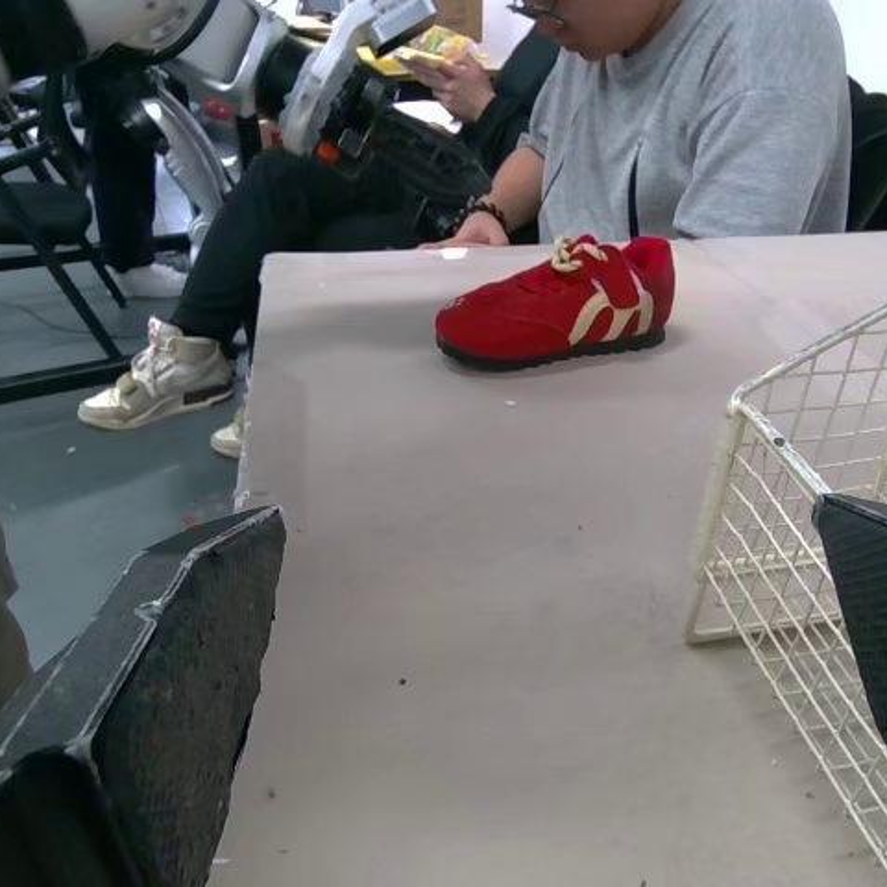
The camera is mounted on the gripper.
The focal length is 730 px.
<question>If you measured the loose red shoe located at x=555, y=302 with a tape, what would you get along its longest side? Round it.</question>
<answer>A ruler laid along the loose red shoe located at x=555, y=302 would read about 16 cm.</answer>
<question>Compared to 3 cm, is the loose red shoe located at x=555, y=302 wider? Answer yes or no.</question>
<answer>yes</answer>
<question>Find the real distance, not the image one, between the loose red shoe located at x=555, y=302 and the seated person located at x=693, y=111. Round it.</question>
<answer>The direct distance between the loose red shoe located at x=555, y=302 and the seated person located at x=693, y=111 works out to 50 cm.</answer>
